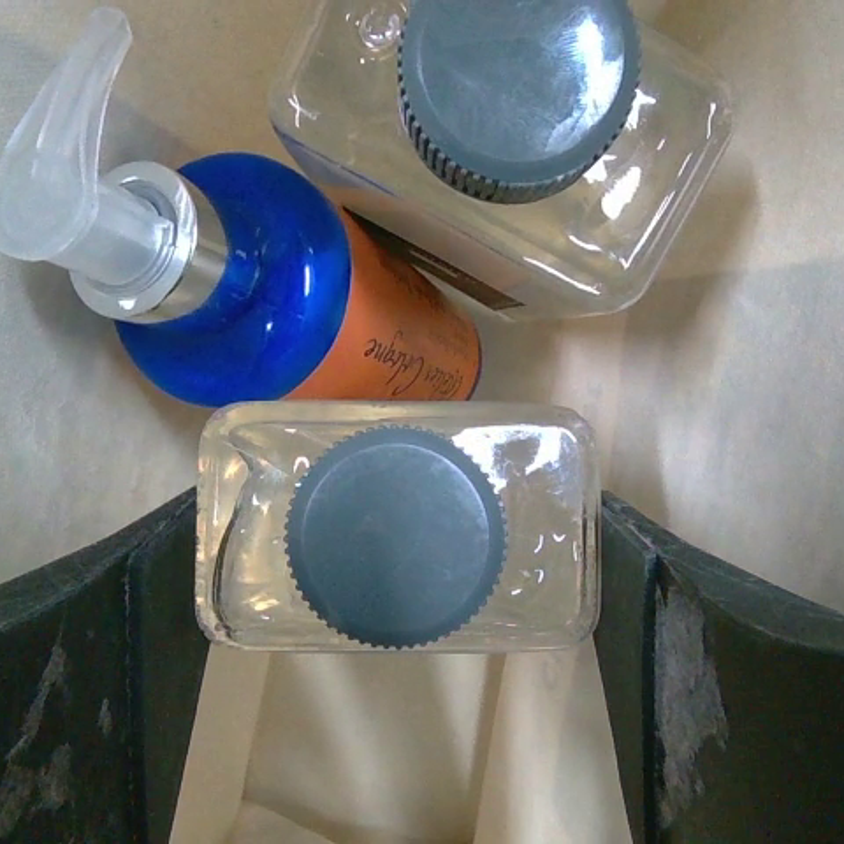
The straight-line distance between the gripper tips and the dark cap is 5.7 centimetres.
